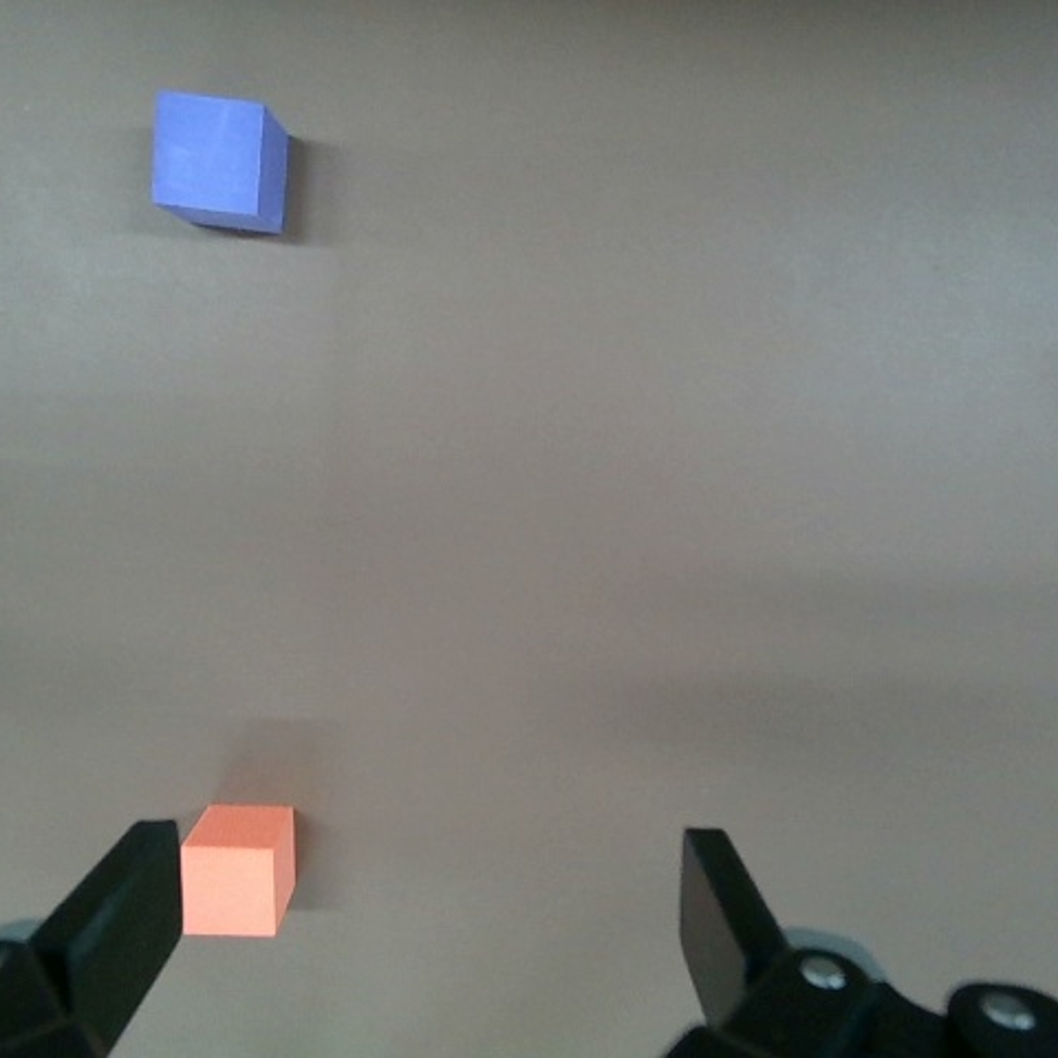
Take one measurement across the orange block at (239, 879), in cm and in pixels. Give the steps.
Real size ≈ 8.5 cm
Edges: (239, 805), (239, 937)
Size in pixels = 937 - 805 = 132 px
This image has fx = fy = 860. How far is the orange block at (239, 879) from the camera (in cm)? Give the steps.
Distance = focal length * real size / size in pixels = 860 * 8.5 / 132 = 55.4 cm
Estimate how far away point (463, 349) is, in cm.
54.8
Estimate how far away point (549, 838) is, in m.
0.610
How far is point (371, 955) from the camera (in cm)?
62.6
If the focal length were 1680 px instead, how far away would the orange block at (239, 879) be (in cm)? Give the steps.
Distance = focal length * real size / size in pixels = 1680 * 8.5 / 132 = 108.2 cm
